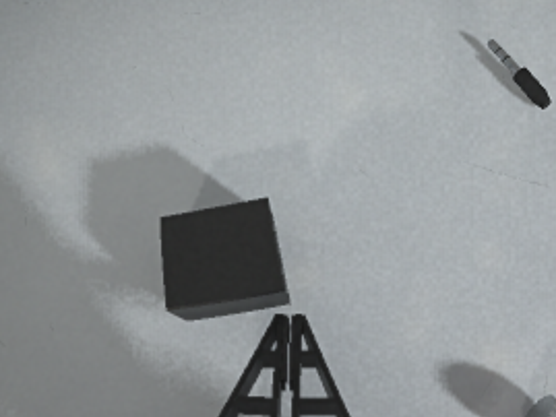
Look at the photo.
closest to end effector among the plug and the block at (222,261): The block
end effector approach offset of point (79,178): 6.5 cm
gripper-frame in-plane fingertip move to point (79,178): Left by 11.7 cm and up by 2.5 cm
